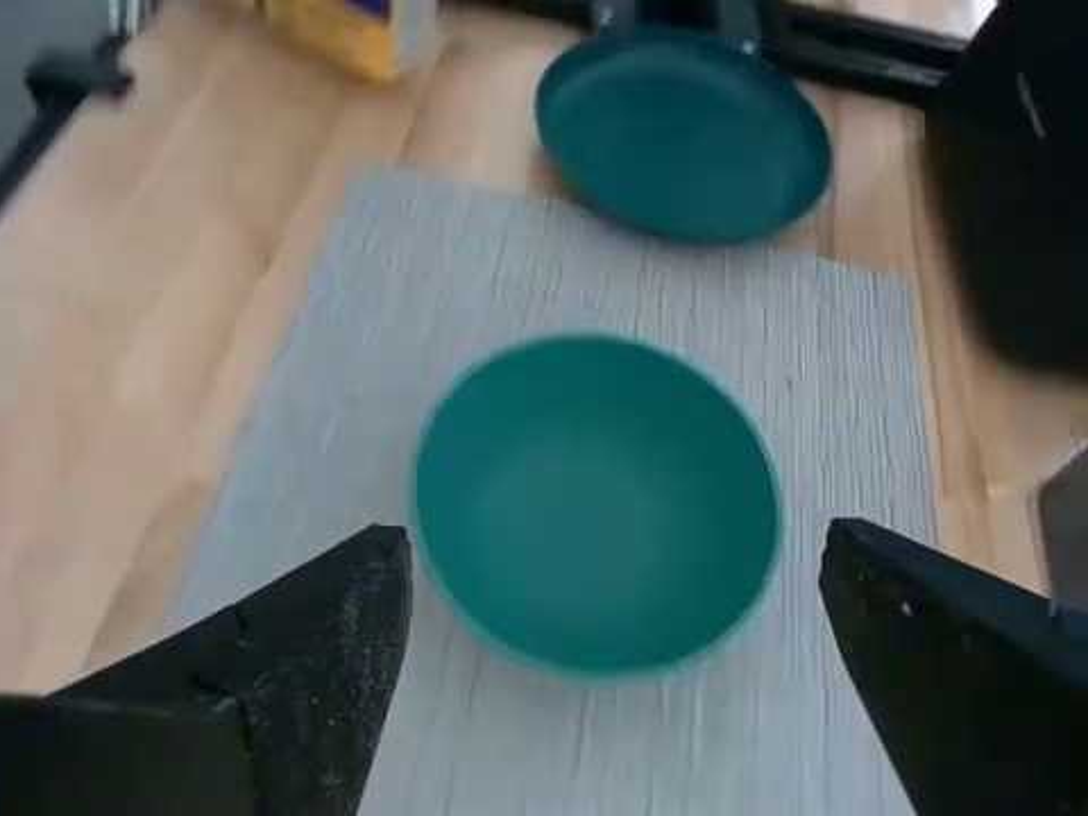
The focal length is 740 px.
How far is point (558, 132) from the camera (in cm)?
48.1
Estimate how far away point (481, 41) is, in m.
0.54
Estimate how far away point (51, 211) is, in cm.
41.1
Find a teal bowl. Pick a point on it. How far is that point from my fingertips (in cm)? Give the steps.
Where the fingertips would meet: at (626, 538), depth ~ 10.9 cm
Teal bowl: at (597, 499), depth ~ 35.3 cm
Ahead = object depth - fingertip depth = 35.3 - 10.9 = 24.4 cm
Right of the fingertips ~ 1.0 cm
Down from the fingertips ~ 2.3 cm
Total distance = sqrt(ahead**2 + right**2 + down**2) = sqrt(24.4**2 + 1.0**2 + 2.3**2) = 24.5 cm
